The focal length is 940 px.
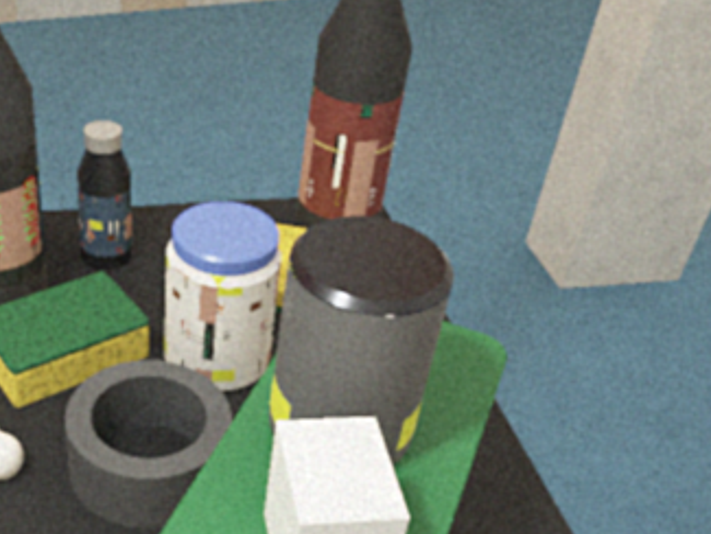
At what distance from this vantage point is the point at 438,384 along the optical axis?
533 millimetres

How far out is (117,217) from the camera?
0.77 m

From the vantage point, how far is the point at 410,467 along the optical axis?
1.569 feet

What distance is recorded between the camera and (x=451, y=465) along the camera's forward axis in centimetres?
48.4

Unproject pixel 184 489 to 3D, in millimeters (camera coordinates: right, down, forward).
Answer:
(-106, 139, 573)

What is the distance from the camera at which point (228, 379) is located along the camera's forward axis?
68.3 centimetres

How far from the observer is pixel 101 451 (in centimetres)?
56.5

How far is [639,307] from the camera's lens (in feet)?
7.32

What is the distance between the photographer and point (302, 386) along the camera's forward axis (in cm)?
43.7

